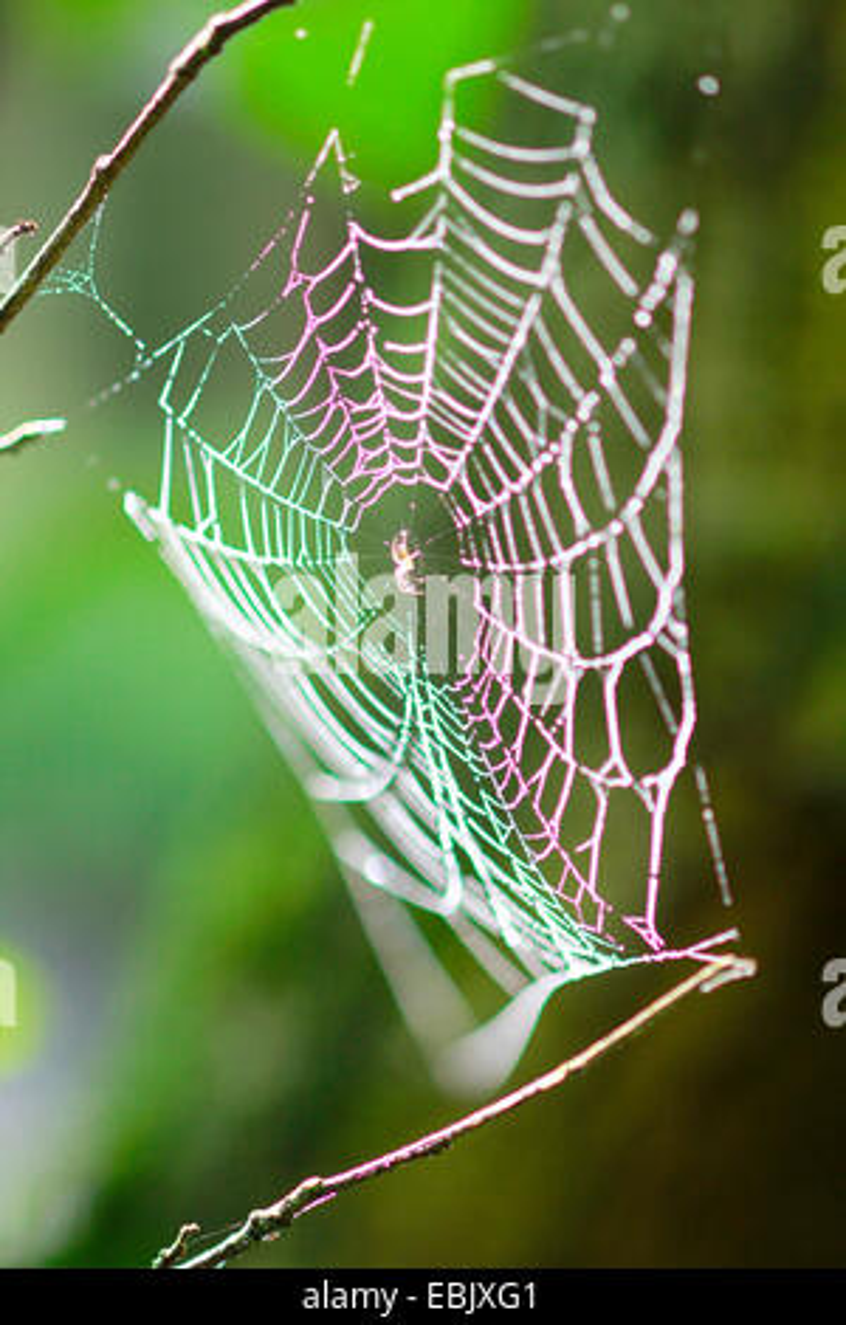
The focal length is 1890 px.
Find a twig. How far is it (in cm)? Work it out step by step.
Pixel: (438, 1137)
Opposite edges: (156, 1267), (748, 962)
Span in pixels = sqrt((748 - 156)^2 + (1267 - 962)^2) = 666 px
Real span ≈ 13.5 cm
Depth = focal length * real span / span in pixels = 1890 * 13.5 / 666 = 38.3 cm
